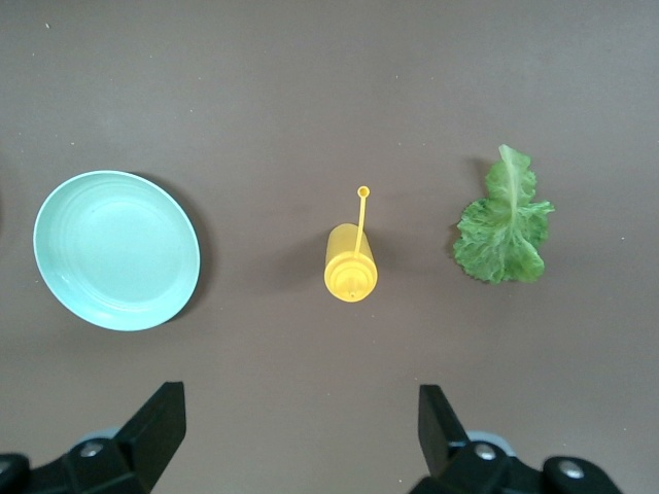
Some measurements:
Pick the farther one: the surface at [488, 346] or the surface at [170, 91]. surface at [488, 346]
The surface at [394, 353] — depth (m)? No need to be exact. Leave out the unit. 0.53
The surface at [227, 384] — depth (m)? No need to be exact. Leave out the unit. 0.54
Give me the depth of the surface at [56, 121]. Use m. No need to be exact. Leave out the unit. 0.46
